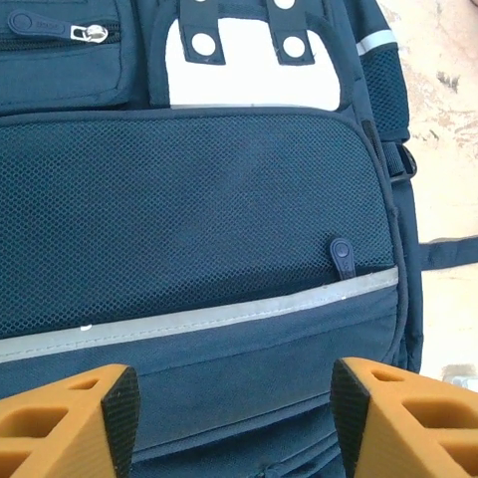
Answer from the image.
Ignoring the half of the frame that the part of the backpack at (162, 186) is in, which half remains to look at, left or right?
Right

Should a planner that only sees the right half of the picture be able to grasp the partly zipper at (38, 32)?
No

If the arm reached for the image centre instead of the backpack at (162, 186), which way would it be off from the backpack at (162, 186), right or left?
Right

